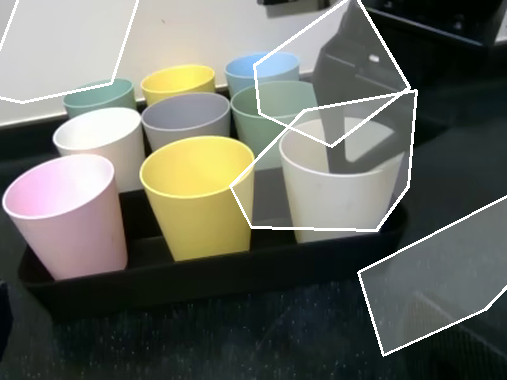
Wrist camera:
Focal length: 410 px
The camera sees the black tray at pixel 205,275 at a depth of 27.5 cm.
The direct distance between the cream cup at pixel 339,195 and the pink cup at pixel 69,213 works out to 16.7 cm.
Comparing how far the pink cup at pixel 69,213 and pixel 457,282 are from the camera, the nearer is the pink cup at pixel 69,213.
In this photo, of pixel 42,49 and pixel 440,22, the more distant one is pixel 42,49.
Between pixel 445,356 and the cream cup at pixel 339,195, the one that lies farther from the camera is the cream cup at pixel 339,195.
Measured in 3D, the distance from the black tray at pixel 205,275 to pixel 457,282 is 16.8 cm.
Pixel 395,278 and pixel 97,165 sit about 22.6 cm from each other.
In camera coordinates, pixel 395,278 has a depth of 30.5 cm.
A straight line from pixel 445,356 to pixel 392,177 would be 18.9 cm long.
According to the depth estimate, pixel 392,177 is 26.8 cm from the camera.
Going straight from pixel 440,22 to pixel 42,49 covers 42.1 cm.
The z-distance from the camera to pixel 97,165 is 29.2 cm.
